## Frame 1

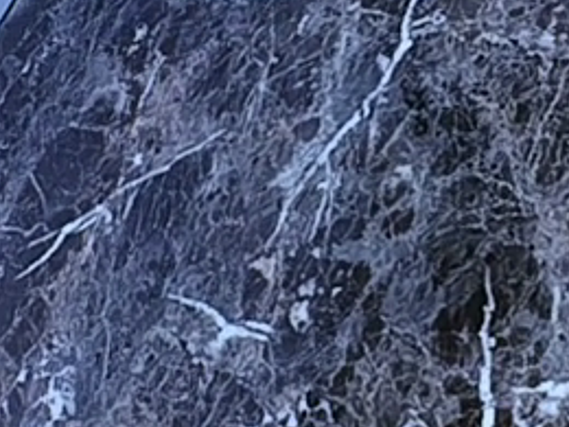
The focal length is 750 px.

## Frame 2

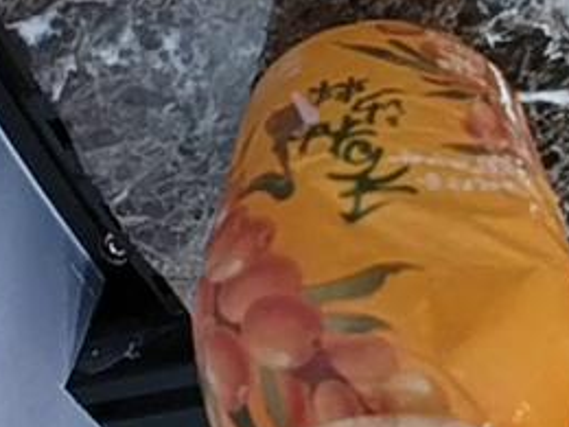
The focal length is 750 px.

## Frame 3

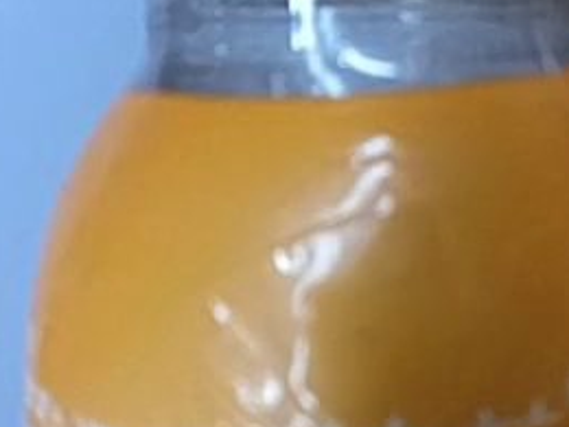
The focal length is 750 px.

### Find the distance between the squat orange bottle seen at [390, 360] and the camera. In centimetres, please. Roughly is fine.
5 cm

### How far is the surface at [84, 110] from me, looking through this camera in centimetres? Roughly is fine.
57 cm

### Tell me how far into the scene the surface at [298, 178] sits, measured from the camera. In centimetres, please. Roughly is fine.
5 cm

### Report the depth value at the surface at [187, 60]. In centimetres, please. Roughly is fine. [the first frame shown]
50 cm

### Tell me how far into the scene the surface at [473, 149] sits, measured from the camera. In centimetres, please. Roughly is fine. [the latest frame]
5 cm

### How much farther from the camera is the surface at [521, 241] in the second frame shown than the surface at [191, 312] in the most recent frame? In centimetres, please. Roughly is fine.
5 cm

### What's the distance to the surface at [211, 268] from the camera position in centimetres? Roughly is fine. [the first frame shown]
42 cm

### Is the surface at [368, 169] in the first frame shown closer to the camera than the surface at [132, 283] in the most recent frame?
Nope

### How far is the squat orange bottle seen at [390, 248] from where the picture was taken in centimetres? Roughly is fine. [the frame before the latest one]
10 cm

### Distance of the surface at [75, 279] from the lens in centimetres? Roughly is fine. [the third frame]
6 cm

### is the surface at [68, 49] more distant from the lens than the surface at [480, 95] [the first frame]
Yep

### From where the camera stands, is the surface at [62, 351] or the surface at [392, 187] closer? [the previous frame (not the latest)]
The surface at [392, 187]

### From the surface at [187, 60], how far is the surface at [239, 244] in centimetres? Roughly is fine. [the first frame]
15 cm

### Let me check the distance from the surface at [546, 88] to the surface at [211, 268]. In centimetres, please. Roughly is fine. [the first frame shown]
21 cm

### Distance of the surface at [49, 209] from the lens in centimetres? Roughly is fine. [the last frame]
56 cm

